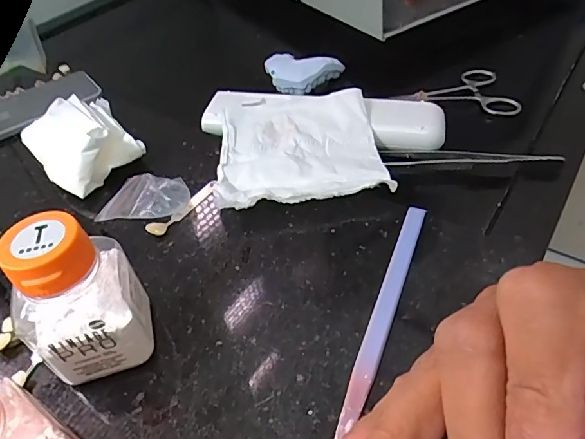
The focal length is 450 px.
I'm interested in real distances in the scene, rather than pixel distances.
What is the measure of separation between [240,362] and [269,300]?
34mm

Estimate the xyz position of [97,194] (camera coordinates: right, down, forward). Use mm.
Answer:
(-126, -16, 292)

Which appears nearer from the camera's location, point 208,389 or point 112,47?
point 208,389

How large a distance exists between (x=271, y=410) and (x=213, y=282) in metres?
0.074

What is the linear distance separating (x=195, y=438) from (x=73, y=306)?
76 millimetres

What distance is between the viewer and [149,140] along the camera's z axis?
0.322 meters

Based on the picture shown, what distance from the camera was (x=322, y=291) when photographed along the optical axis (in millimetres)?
222

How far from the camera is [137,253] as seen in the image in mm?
251

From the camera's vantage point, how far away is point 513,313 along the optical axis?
0.103 m

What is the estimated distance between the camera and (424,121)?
1.031ft

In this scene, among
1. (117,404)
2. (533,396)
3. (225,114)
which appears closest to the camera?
(533,396)

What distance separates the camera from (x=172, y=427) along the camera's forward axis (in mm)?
182

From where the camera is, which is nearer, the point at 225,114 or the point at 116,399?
the point at 116,399

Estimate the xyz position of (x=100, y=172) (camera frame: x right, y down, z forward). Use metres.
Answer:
(-0.120, -0.030, 0.282)

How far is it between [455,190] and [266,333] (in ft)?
0.572

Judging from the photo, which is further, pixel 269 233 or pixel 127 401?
pixel 269 233

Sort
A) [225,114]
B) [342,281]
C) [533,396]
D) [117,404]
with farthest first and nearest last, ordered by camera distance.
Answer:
1. [225,114]
2. [342,281]
3. [117,404]
4. [533,396]

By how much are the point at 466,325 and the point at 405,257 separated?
4.66 inches

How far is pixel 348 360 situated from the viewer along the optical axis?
196mm

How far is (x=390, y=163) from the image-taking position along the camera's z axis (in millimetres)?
300

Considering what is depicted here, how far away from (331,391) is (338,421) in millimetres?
14

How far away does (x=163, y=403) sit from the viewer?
190 millimetres

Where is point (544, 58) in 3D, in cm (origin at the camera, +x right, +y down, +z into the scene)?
(28.2, -18.0, 50.1)
